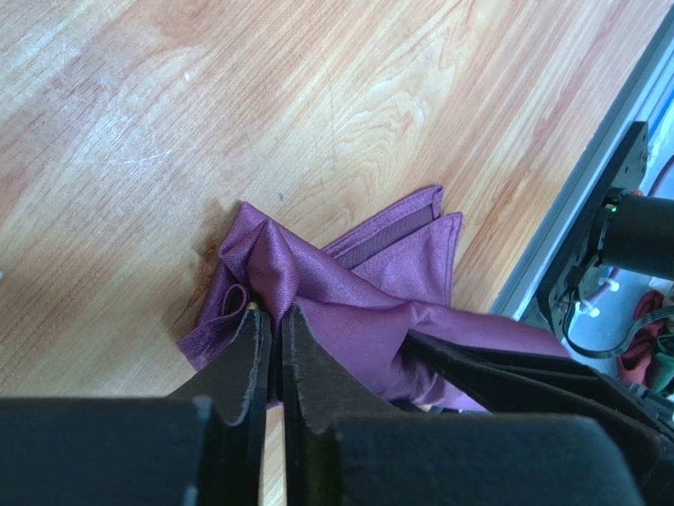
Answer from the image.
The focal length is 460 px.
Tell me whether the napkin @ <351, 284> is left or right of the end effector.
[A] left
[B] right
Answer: [B]
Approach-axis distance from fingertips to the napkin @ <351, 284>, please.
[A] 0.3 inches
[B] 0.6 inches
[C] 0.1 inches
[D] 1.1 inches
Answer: [D]
